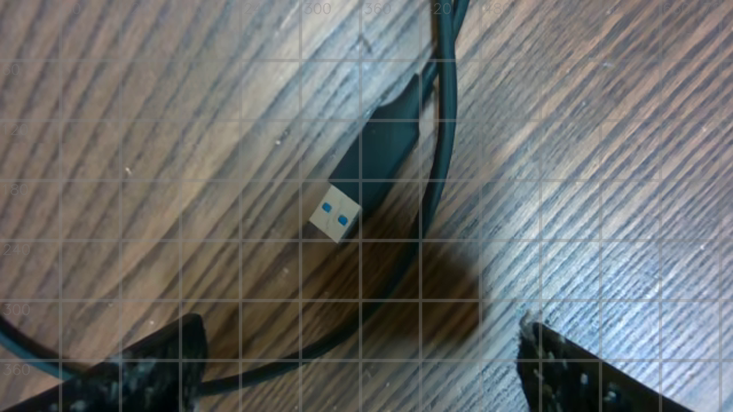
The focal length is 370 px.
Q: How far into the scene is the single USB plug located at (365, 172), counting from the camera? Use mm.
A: about 107mm
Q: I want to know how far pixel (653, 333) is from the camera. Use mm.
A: about 109mm
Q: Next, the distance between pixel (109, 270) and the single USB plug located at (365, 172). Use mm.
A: about 87mm
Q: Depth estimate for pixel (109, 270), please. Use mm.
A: about 116mm
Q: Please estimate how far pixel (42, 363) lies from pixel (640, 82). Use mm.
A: about 200mm
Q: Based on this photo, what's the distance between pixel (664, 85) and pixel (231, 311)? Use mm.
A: about 142mm
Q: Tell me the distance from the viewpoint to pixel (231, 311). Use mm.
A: about 116mm
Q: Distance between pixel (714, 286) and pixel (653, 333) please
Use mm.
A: about 22mm
